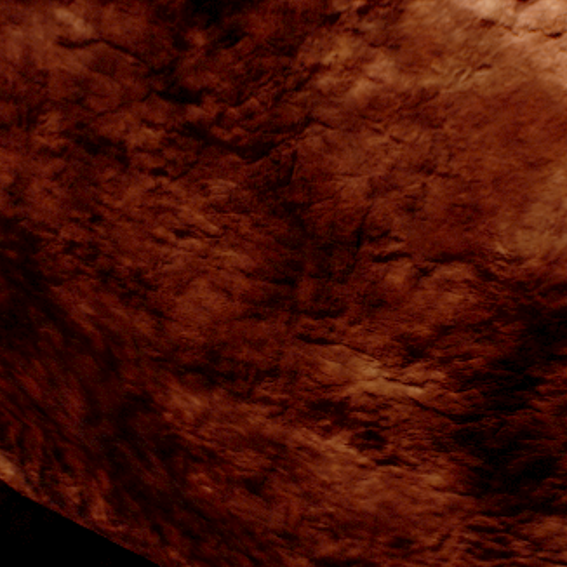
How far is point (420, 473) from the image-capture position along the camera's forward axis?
1612 mm

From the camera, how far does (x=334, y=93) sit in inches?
45.2

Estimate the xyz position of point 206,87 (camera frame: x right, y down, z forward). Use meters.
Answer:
(-0.16, -0.39, 1.26)

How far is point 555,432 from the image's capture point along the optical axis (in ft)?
4.55

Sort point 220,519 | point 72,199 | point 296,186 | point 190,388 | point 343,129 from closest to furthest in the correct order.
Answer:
1. point 343,129
2. point 296,186
3. point 72,199
4. point 190,388
5. point 220,519

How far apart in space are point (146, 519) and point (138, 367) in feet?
5.00

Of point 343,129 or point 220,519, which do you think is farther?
point 220,519

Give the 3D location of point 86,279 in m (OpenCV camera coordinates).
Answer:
(-0.58, 0.00, 1.70)

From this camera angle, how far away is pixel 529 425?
1401mm

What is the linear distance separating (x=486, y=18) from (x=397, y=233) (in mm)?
412

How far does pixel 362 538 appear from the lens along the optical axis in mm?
1881

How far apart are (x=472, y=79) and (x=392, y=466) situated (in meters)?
1.08

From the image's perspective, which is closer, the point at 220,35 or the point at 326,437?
the point at 220,35

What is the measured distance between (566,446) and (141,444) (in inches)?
63.4

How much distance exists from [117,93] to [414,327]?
0.87 meters

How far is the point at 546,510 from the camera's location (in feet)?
5.05

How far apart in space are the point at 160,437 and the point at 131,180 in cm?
106

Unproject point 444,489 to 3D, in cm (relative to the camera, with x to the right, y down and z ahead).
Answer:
(50, 64, 162)

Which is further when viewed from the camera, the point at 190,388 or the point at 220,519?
the point at 220,519

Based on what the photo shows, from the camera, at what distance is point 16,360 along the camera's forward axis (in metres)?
2.24

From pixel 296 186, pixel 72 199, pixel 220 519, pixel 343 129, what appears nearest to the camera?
pixel 343 129

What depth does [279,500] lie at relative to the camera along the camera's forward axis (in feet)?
6.41

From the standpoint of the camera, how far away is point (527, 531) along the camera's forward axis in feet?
5.26
